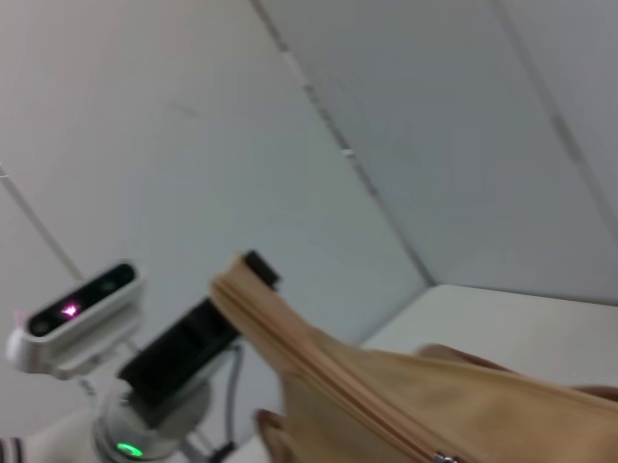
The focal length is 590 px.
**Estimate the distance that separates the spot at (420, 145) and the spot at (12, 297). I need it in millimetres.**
553 millimeters

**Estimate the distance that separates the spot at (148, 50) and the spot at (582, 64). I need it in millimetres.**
559 millimeters

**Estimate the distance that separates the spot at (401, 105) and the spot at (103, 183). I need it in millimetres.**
404 millimeters

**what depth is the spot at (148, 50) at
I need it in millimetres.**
821 millimeters

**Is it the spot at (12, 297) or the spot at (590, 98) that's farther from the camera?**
the spot at (12, 297)

